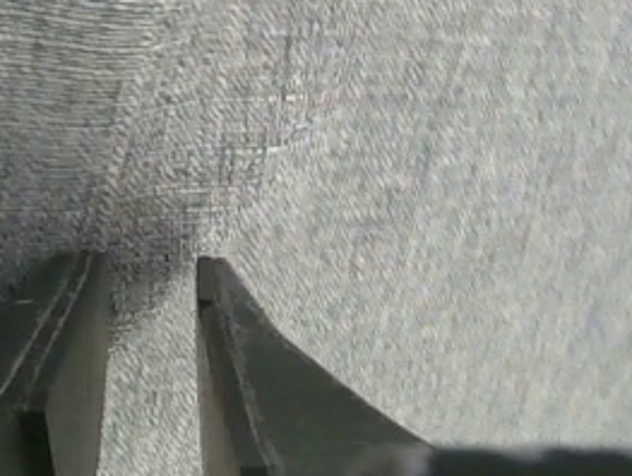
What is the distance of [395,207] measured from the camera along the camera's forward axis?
198 mm

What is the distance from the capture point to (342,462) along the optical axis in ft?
0.240

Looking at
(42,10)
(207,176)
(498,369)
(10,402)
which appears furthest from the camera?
(498,369)

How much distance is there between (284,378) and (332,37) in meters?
0.083

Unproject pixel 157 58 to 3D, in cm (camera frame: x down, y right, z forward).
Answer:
(-2.6, -2.3, 13.5)

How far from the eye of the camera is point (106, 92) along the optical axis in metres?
0.132

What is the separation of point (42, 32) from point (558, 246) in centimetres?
17.4

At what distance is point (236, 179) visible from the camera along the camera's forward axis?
0.525ft

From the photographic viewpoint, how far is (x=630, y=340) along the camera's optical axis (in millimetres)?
330

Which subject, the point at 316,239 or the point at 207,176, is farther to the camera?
the point at 316,239

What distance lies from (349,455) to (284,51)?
9.3 cm

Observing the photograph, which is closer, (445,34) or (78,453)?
(78,453)

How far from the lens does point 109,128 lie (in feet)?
0.442

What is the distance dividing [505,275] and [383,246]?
0.057 meters

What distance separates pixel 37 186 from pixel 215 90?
0.033 metres

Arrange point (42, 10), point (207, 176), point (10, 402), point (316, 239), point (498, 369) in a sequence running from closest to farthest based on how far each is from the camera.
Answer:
point (10, 402), point (42, 10), point (207, 176), point (316, 239), point (498, 369)

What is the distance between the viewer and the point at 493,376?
26.9cm

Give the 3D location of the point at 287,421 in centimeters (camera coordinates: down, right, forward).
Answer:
(1.6, -0.3, 8.2)

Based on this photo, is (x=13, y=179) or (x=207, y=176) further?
(x=207, y=176)

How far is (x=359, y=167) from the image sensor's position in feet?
0.601

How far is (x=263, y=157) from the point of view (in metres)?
0.162

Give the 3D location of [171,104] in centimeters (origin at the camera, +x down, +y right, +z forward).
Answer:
(-2.0, -2.2, 14.2)

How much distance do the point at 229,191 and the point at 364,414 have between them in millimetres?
80
